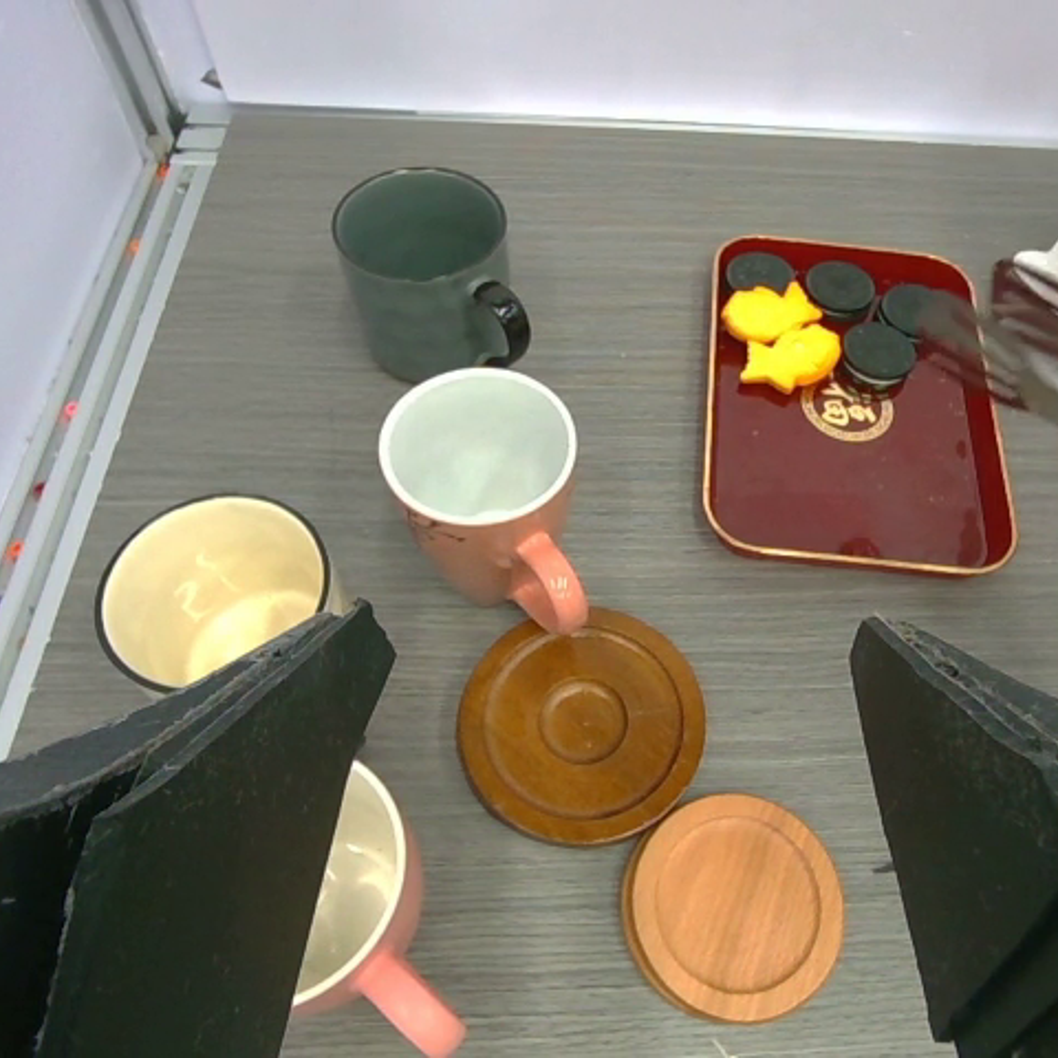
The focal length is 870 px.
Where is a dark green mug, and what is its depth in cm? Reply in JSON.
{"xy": [419, 232], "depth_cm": 49.1}
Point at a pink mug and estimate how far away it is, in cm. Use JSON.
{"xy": [479, 441], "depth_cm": 40.7}
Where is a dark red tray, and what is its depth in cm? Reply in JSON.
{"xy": [816, 474], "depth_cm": 48.6}
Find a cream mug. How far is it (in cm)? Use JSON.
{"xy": [219, 574], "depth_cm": 37.9}
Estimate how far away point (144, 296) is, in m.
0.540
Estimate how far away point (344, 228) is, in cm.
44.9
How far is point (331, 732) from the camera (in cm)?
13.1
